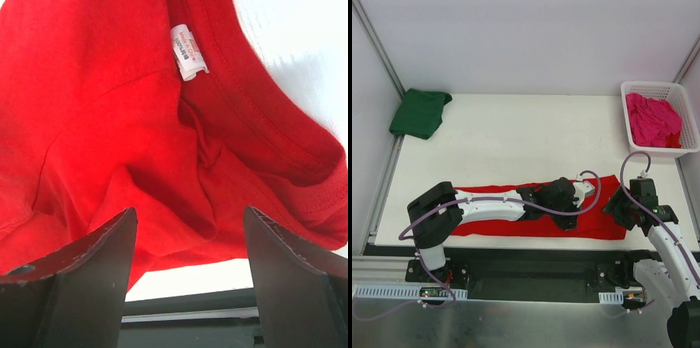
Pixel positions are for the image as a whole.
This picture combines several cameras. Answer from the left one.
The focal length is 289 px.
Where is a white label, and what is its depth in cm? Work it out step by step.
Location: (189, 51)
Edges: (175, 26), (196, 75)
Span in pixels = sqrt((196 - 175)^2 + (75 - 26)^2) = 53 px
True span: about 2.6 cm
Depth = focal length * true span / span in pixels = 289 * 2.6 / 53 = 14.2 cm
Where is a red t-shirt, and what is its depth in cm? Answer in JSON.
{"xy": [102, 131], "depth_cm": 19.3}
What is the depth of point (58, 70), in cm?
17.8
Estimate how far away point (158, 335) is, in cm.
30.1
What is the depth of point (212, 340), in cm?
27.2
